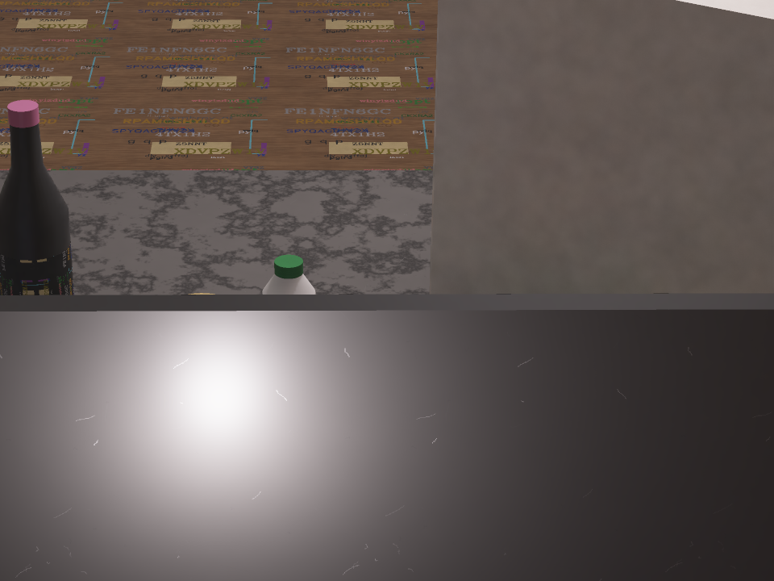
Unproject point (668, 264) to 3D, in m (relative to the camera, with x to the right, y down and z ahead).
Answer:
(0.271, -0.025, 1.916)

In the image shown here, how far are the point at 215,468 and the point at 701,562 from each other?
309 millimetres

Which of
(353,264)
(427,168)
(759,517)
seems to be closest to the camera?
(759,517)

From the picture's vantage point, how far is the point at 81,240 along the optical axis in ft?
7.794

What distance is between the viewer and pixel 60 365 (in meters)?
1.162

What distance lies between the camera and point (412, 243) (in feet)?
7.817

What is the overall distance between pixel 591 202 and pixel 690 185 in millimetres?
107

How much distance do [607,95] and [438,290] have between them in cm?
30.7

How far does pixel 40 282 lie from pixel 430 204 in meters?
0.626

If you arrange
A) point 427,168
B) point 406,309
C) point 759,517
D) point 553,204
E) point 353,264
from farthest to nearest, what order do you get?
point 427,168 → point 353,264 → point 553,204 → point 759,517 → point 406,309

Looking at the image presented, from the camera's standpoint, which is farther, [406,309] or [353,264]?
[353,264]

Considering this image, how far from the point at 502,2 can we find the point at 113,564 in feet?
2.768

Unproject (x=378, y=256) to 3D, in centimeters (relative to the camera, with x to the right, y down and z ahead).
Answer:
(-1.0, -4.0, 235.1)

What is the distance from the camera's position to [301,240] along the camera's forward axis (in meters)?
2.385

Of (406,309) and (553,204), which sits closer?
(406,309)

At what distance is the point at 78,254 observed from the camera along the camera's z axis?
234.2 centimetres

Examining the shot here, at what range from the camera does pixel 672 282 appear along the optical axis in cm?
192.3

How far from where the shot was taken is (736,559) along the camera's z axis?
4.081 ft

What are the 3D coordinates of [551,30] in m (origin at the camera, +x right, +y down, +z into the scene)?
(0.154, -0.245, 1.877)

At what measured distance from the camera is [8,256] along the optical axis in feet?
6.566

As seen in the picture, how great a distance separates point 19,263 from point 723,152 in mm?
704

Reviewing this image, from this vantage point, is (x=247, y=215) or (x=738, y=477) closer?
(x=738, y=477)

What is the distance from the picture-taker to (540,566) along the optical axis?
4.072 ft
